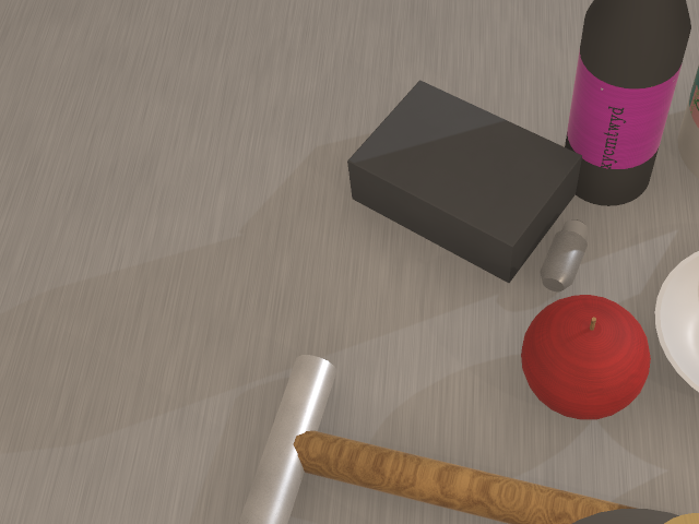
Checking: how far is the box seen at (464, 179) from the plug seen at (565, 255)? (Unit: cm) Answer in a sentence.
The estimated distance from the plug seen at (565, 255) to the box seen at (464, 179) is 8.0 centimetres.

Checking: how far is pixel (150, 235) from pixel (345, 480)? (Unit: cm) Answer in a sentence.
The estimated distance from pixel (345, 480) to pixel (150, 235) is 23.6 centimetres.

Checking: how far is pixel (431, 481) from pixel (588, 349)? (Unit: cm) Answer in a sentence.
The estimated distance from pixel (588, 349) to pixel (431, 481) is 11.3 centimetres.

